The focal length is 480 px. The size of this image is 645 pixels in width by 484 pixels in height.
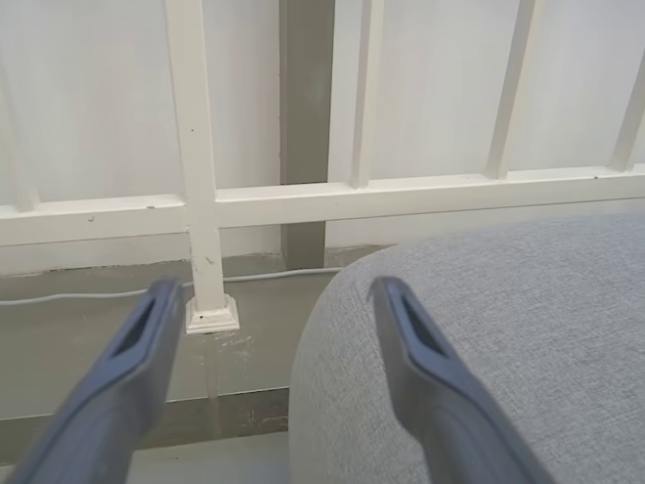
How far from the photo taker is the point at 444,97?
2.808ft

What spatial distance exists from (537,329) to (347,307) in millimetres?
109

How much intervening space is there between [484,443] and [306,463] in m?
0.272

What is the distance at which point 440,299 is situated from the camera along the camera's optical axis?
0.270 metres

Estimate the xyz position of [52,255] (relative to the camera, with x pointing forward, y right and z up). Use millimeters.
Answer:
(792, -478, -24)

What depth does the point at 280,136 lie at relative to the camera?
809 mm

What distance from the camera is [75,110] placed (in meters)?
0.717

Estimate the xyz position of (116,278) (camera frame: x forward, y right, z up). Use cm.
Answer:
(75.9, -34.2, -6.0)

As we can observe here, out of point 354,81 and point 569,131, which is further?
point 569,131

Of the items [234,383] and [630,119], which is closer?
[234,383]

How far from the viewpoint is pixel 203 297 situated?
2.080ft

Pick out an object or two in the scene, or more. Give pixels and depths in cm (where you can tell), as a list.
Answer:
- cable (24,301)
- white railing (200,198): 56.8 cm
- seat (612,374): 21.0 cm

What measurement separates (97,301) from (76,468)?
2.313 ft

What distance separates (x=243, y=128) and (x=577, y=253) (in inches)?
24.52

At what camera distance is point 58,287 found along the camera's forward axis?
28.37 inches

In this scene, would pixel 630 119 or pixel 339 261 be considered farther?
pixel 339 261

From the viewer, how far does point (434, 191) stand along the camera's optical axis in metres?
0.642

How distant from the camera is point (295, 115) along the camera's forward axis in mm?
752
